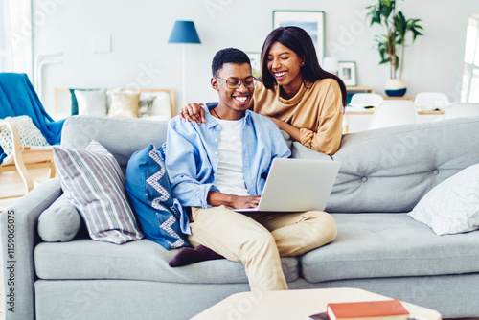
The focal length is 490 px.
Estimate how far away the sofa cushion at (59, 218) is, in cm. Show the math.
Edges: (42, 240), (76, 208)
Real size ≈ 15.3 cm
Size in pixels = √((76 - 42)² + (240 - 208)²) = 47 px
Depth = focal length · real size / size in pixels = 490 · 15.3 / 47 = 159.5 cm
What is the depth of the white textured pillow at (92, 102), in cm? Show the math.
Edges: (76, 100), (106, 101)
Real size ≈ 32.4 cm
Size in pixels = √((106 - 76)² + (101 - 100)²) = 30 px
Depth = focal length · real size / size in pixels = 490 · 32.4 / 30 = 529.2 cm
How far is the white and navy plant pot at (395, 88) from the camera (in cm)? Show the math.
Edges: (384, 87), (407, 87)
Real size ≈ 27.6 cm
Size in pixels = 407 - 384 = 23 px
Depth = focal length · real size / size in pixels = 490 · 27.6 / 23 = 588.0 cm
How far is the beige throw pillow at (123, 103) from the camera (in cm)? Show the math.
Edges: (109, 104), (139, 104)
Real size ≈ 32.2 cm
Size in pixels = 139 - 109 = 30 px
Depth = focal length · real size / size in pixels = 490 · 32.2 / 30 = 525.9 cm
